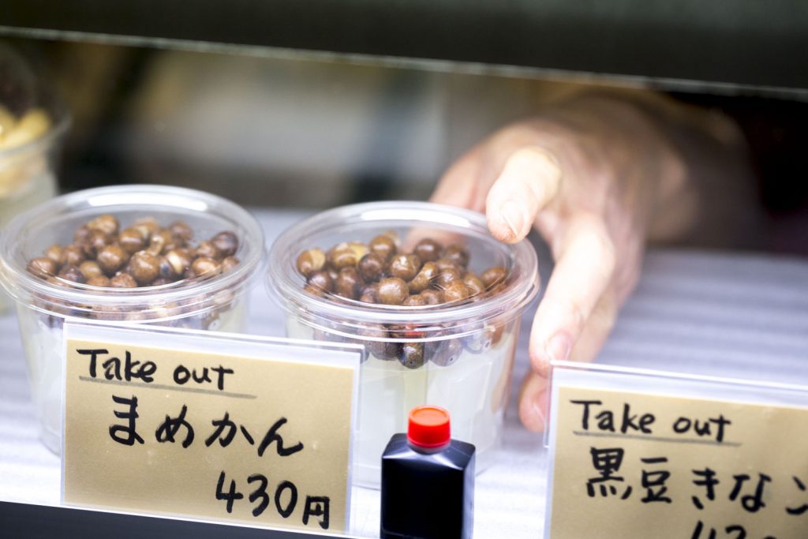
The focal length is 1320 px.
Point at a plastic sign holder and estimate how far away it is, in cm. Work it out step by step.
Position in the image: (209, 425)
Endpoints: (64, 408), (352, 442)
Span in the image = √((352 - 64)² + (442 - 408)²) = 290 px
Actual span ≈ 9.9 cm
Distance from the camera = focal length · actual span / span in the image = 1320 · 9.9 / 290 = 45.1 cm
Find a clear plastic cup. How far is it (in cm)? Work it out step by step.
Position in the image: (424, 326)
Endpoints: (317, 214), (502, 423)
Span in the image = √((502 - 317)² + (423 - 214)²) = 279 px
Actual span ≈ 10.5 cm
Distance from the camera = focal length · actual span / span in the image = 1320 · 10.5 / 279 = 49.7 cm
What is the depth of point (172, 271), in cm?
50.9
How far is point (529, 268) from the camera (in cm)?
52.0
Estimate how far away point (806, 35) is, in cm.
50.7
